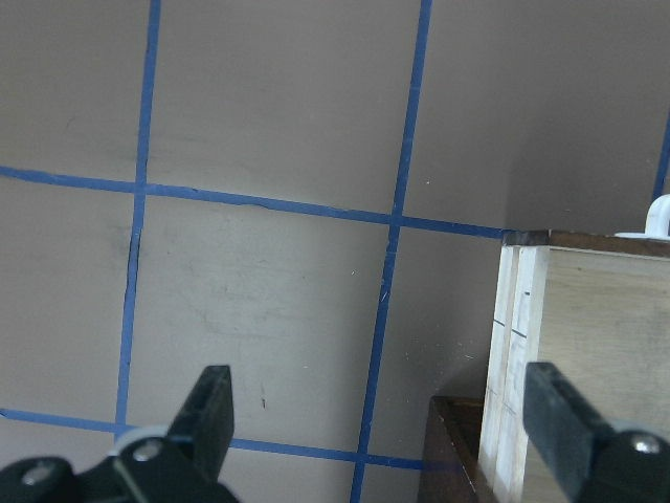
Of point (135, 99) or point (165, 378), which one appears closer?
point (135, 99)

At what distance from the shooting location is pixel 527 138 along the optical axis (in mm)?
449

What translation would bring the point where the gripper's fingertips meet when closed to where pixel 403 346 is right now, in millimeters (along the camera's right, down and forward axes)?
(46, 53, 310)

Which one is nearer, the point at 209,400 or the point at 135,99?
the point at 209,400

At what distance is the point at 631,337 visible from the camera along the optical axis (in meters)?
0.335

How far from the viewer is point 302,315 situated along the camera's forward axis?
466mm

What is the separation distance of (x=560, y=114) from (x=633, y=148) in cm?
7.6

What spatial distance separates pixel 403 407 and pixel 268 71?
0.339 m

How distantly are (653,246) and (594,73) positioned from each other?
0.231m

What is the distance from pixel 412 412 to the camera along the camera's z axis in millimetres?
476

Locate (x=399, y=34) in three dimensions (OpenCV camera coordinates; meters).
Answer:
(0.050, -0.194, 0.438)

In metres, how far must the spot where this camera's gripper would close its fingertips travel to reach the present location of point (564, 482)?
0.062

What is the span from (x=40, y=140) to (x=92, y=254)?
0.370 feet

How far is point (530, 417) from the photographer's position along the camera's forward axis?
0.139 metres

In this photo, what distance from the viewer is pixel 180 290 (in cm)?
46.2

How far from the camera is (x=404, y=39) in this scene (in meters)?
0.439

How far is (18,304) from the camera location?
46.3 centimetres

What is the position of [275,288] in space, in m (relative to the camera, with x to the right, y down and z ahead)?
(-0.064, 0.036, 0.463)

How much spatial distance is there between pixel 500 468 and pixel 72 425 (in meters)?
0.400

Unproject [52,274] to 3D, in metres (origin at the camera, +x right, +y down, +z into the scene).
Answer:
(-0.274, 0.022, 0.460)

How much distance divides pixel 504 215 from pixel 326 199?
166 mm

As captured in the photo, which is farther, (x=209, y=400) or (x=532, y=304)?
(x=532, y=304)

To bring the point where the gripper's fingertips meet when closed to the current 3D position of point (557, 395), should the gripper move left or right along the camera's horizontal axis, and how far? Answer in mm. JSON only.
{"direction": "right", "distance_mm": 42}

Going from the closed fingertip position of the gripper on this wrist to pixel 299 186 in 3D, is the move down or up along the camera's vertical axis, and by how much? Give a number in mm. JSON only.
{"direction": "up", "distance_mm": 98}

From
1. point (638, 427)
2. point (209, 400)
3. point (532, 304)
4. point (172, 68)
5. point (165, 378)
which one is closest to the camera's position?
point (209, 400)

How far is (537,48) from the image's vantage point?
44.0 cm

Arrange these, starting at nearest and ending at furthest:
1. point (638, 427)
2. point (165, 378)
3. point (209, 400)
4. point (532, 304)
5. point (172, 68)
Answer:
point (209, 400), point (532, 304), point (638, 427), point (172, 68), point (165, 378)
